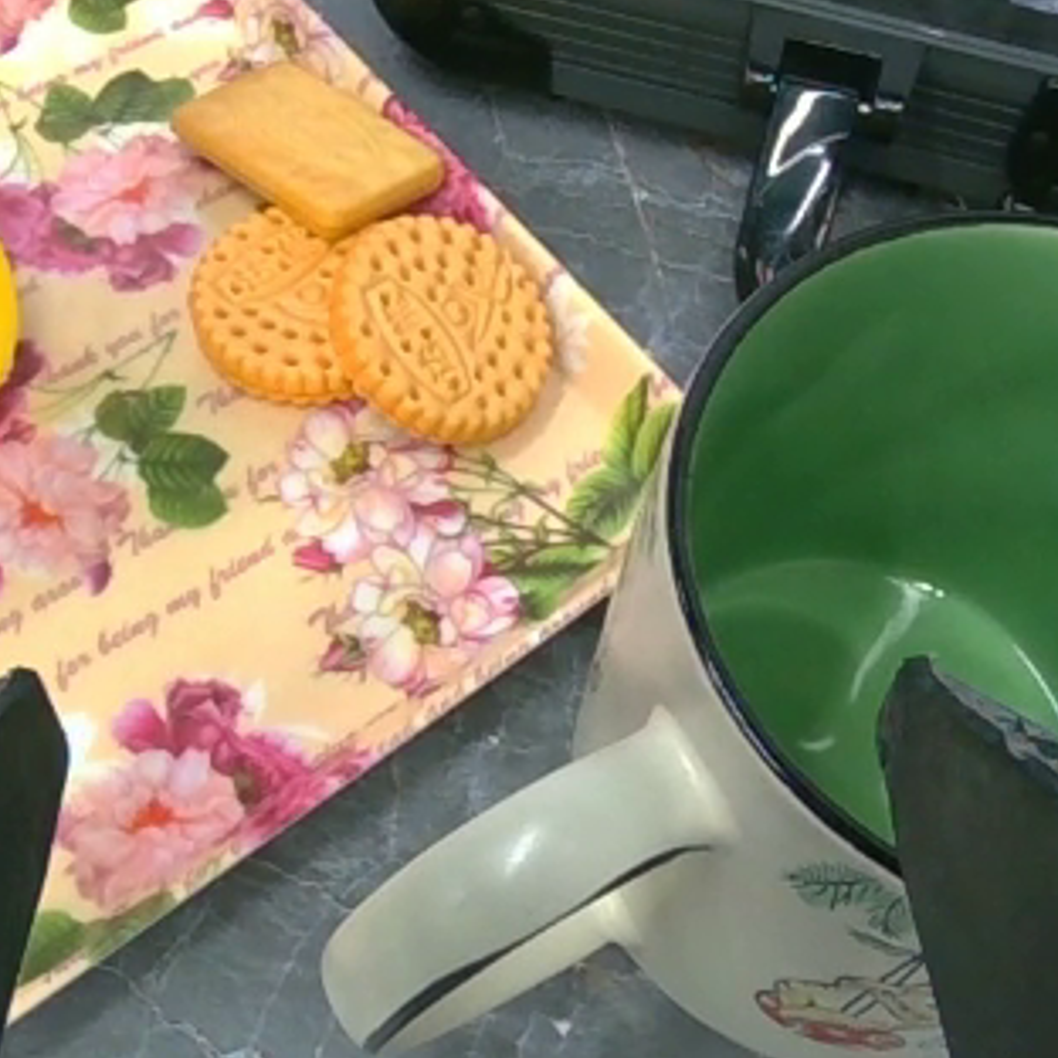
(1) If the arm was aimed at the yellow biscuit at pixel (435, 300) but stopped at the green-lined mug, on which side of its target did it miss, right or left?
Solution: right
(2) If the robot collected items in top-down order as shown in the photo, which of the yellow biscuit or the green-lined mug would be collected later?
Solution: the green-lined mug
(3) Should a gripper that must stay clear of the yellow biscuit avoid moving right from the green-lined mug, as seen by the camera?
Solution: no
